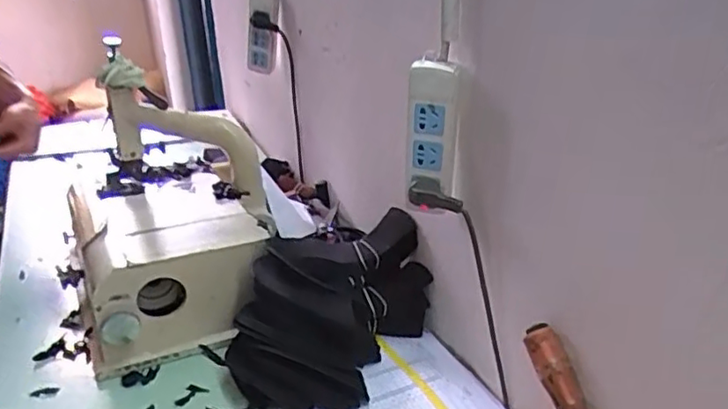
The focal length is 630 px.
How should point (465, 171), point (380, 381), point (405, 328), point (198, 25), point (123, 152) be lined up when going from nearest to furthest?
point (465, 171)
point (380, 381)
point (405, 328)
point (123, 152)
point (198, 25)

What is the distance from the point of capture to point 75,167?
1413 millimetres

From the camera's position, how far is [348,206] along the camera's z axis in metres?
1.26

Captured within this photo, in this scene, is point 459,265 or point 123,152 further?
point 123,152

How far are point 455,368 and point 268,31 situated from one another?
71.1 cm

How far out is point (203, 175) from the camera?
1.03 metres

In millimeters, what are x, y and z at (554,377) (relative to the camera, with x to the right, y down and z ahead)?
(176, 161, 565)

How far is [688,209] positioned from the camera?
0.49 metres

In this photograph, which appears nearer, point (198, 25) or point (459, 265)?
point (459, 265)

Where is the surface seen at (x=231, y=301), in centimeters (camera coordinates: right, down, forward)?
(-17.0, 12.6, 83.3)

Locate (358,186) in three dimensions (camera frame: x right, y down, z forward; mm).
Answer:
(-8, -32, 1198)

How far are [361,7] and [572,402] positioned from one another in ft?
1.94

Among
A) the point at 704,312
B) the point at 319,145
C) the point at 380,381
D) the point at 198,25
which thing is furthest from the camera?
the point at 198,25

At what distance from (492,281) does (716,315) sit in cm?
28.5

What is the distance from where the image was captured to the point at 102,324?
778 mm

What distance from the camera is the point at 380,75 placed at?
91.4 centimetres

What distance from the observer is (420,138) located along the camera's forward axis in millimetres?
691

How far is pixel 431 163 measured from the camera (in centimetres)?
70.5

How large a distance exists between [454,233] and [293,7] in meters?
0.56

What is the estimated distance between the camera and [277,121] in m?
1.33

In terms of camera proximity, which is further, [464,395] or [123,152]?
[123,152]

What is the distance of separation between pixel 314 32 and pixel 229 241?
397 mm

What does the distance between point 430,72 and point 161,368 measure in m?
0.50
